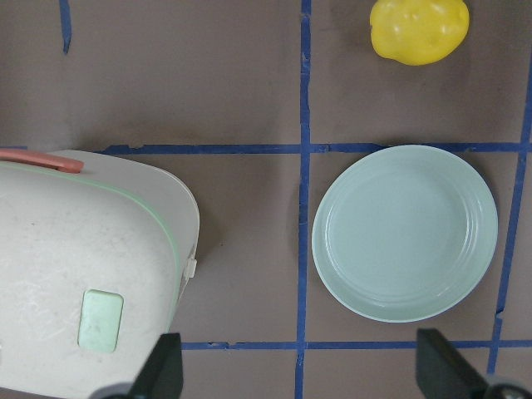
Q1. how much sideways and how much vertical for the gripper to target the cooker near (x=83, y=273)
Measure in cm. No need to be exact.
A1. Left: 13cm / up: 0cm

